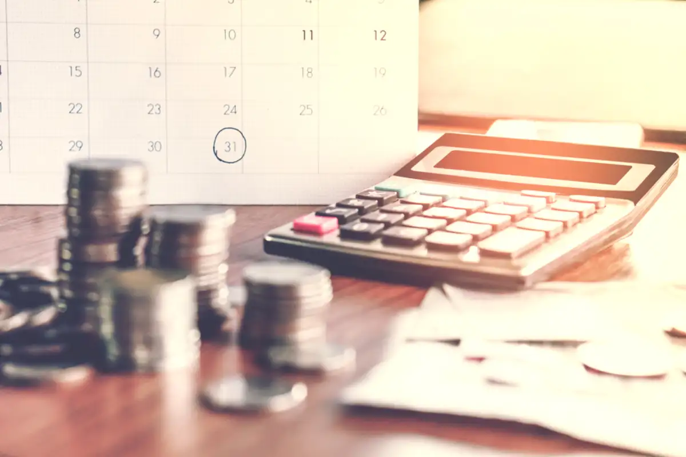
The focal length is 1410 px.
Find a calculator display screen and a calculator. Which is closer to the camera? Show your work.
Calculator display screen: at (534, 167), depth ≈ 59.1 cm
Calculator: at (483, 212), depth ≈ 52.8 cm
Comparison: 52.8 < 59.1
Answer: calculator
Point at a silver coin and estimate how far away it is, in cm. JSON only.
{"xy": [252, 395], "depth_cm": 38.6}
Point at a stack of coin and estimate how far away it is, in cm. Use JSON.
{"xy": [100, 226], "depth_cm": 43.2}
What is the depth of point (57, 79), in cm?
61.8
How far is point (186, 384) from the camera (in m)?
0.397
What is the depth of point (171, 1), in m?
0.615
